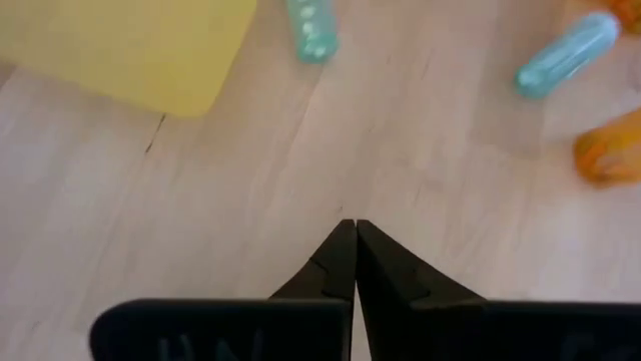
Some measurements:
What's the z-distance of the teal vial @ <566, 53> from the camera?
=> Approx. 8.2 in.
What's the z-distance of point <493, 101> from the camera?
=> Approx. 8.2 in.
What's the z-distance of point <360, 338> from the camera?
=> Approx. 6.4 in.
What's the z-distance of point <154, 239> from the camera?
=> Approx. 6.2 in.
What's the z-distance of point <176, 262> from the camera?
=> Approx. 6.2 in.
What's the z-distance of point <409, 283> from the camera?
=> Approx. 2.6 in.
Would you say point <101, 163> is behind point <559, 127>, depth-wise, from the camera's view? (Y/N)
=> N.
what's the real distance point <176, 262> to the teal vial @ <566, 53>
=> Approx. 10.4 in.
